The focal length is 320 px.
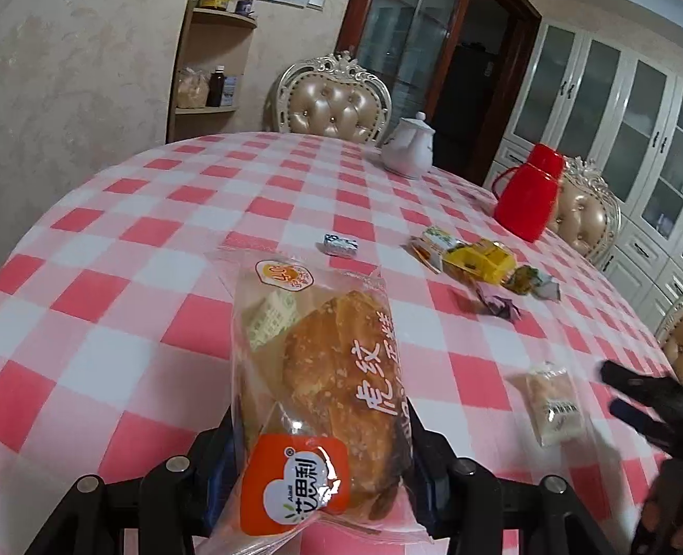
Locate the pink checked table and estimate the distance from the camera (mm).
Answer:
[169,219], 331 mm

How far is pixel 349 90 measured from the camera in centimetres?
132.0

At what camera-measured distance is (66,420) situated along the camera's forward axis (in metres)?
0.123

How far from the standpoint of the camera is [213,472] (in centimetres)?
6.6

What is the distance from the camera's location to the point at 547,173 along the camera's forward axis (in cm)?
63.3

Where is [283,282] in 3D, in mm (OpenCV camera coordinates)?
(-21, 2, 119)

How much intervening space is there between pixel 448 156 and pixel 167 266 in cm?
276.6

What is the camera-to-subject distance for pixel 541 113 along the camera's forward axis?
6.122 feet

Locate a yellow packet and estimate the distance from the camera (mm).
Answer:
[480,264], 377 mm

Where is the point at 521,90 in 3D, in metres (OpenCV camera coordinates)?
(1.428, -1.527, 1.944)

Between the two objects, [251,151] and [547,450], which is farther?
[251,151]

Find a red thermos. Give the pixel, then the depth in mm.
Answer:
[530,191], 667 mm

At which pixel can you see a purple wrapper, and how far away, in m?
(498, 306), 0.342 m

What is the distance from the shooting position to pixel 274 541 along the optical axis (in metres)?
0.063

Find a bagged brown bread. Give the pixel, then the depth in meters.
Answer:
(320, 403), 0.091 meters

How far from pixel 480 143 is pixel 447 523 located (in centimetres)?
284.2

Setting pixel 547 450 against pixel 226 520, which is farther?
pixel 547 450

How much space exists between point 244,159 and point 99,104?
1.963 ft

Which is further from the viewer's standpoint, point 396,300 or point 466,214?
point 466,214

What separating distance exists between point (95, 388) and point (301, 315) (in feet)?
0.502

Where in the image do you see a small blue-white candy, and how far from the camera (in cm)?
(341, 245), 35.4 cm

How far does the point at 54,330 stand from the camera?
0.550 ft

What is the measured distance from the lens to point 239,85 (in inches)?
43.83
